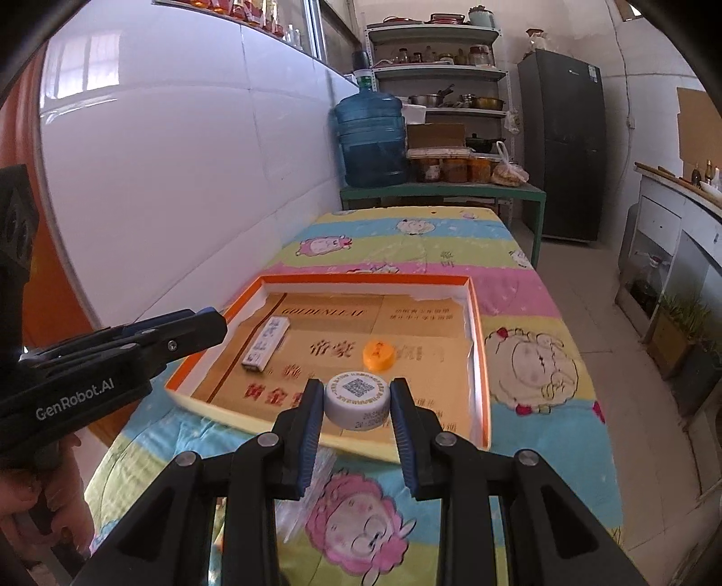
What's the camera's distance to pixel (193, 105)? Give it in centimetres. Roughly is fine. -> Approx. 29 cm.
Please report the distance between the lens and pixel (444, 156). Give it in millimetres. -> Approx. 908 mm.
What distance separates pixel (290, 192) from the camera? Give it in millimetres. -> Approx. 640 mm.
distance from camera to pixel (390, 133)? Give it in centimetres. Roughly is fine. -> Approx. 89 cm.
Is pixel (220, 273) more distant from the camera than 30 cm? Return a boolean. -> True
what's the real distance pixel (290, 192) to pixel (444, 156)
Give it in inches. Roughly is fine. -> Approx. 26 in.
